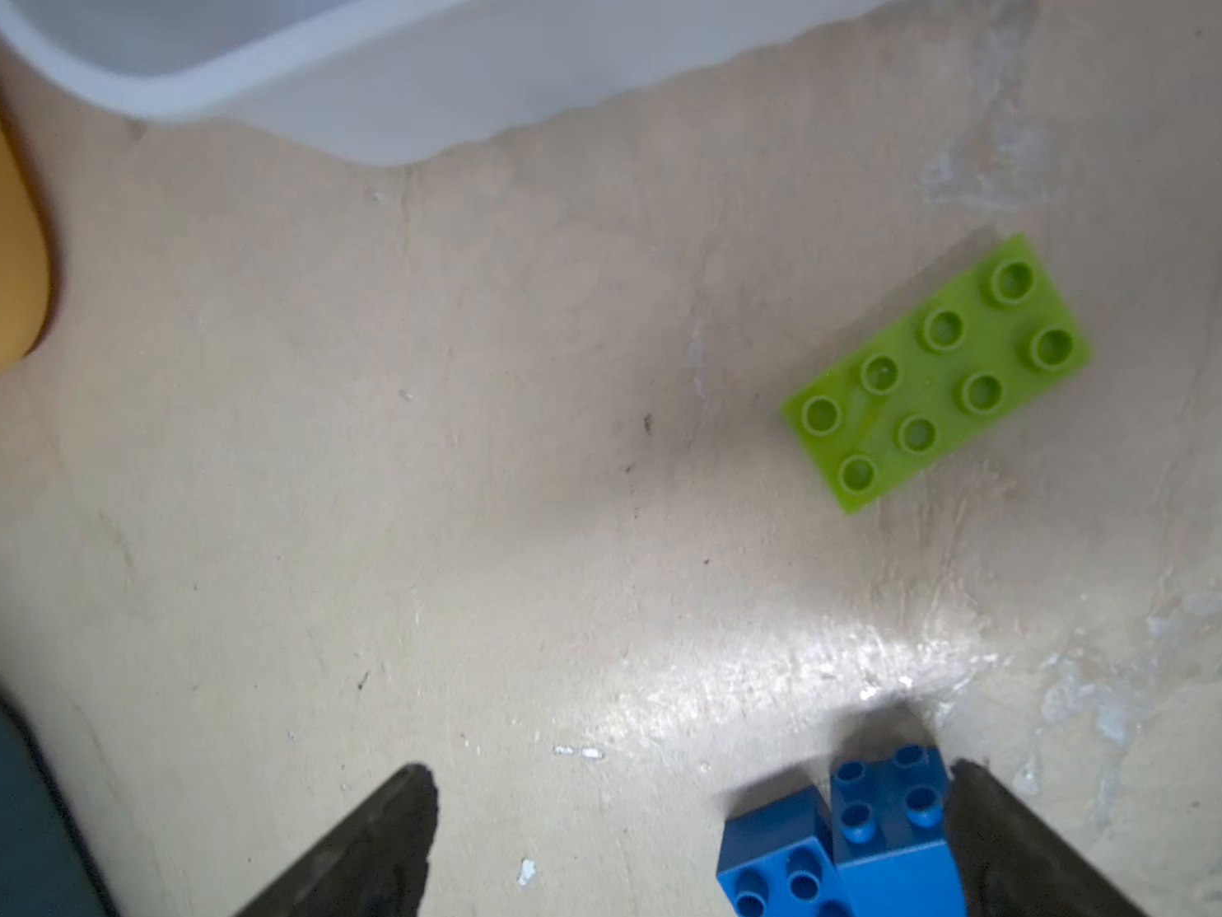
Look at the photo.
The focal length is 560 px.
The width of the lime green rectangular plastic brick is 0.03m.
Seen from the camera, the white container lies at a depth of 0.12m.
